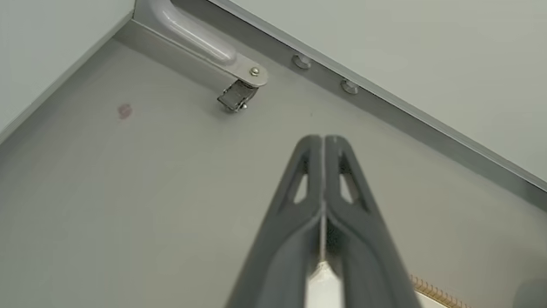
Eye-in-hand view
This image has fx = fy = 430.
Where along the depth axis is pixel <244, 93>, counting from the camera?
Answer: It's about 62.4 cm away.
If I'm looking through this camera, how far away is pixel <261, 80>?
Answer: It's about 62.5 cm away.
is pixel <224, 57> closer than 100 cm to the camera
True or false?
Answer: True
